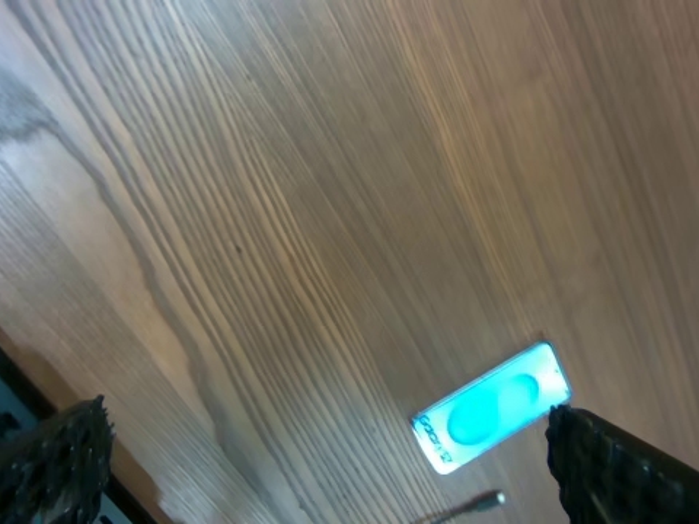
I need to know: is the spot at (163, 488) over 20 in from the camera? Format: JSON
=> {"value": false}
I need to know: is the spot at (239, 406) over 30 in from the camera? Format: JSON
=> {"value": false}
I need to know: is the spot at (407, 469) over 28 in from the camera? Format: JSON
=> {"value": false}
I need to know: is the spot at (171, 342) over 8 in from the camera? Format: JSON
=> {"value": true}
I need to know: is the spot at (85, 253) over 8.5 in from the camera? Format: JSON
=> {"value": true}
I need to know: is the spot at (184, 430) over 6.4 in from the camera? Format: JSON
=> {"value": true}
